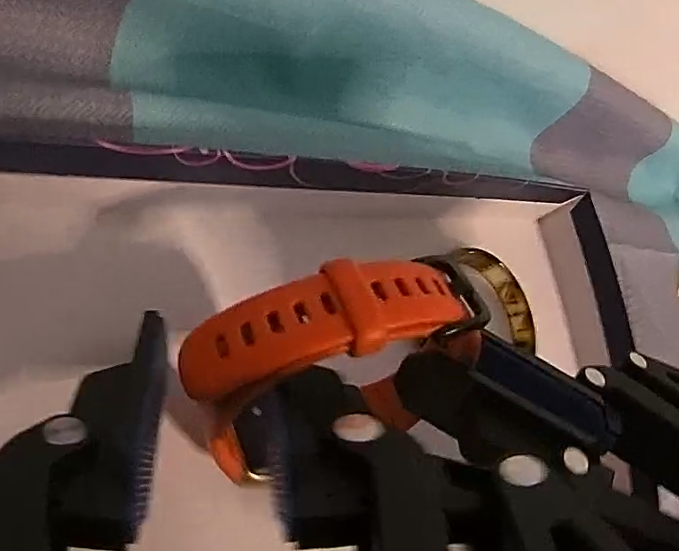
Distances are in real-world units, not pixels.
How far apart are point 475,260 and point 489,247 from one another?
18 millimetres

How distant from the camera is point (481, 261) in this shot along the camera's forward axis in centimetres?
21.1

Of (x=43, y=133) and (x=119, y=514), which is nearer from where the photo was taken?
(x=119, y=514)

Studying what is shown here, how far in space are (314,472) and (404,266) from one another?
4.4cm

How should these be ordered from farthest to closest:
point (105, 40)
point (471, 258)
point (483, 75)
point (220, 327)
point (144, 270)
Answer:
point (483, 75) → point (471, 258) → point (105, 40) → point (144, 270) → point (220, 327)

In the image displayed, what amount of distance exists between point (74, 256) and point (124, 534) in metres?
0.079

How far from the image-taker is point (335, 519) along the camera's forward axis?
0.075m

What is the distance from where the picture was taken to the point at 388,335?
3.78 inches

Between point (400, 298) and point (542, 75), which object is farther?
point (542, 75)

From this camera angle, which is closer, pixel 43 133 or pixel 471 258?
pixel 43 133

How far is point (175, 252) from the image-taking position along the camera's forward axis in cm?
13.9

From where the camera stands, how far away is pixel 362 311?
9.3 cm

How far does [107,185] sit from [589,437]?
0.131 metres

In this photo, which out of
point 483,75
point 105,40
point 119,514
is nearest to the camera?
point 119,514

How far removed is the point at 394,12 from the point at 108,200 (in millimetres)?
135

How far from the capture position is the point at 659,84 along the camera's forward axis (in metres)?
0.340

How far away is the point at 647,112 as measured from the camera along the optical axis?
1.156ft

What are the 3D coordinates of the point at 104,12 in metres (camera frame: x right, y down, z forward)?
(-0.074, -0.085, 0.150)

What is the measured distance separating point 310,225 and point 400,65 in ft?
0.308

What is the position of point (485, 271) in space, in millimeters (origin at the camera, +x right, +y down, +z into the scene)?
(58, 0, 213)

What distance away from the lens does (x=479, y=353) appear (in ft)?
0.435

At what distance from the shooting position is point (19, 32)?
142mm

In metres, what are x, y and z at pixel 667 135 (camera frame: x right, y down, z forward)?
(0.285, -0.101, 0.391)
